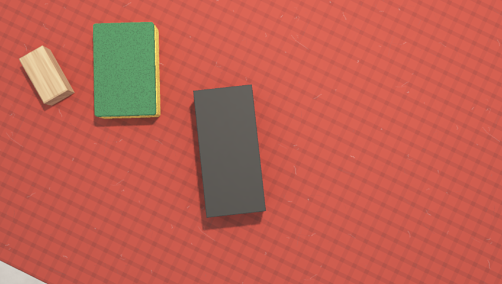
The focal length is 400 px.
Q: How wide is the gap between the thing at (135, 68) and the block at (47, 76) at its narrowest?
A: 3.4 centimetres.
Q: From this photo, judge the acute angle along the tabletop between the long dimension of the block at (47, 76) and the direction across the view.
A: 60°.
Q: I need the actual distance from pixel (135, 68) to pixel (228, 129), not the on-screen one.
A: 13.3 centimetres.
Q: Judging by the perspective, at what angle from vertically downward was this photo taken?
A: 2°.
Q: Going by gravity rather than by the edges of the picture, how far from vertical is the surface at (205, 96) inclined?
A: 90°.
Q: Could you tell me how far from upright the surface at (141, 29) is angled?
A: 90°.
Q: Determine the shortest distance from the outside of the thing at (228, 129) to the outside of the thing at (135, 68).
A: 4.6 centimetres.
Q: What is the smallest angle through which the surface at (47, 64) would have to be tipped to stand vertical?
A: 89°.
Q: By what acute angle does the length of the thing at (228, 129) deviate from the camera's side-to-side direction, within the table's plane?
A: 84°.
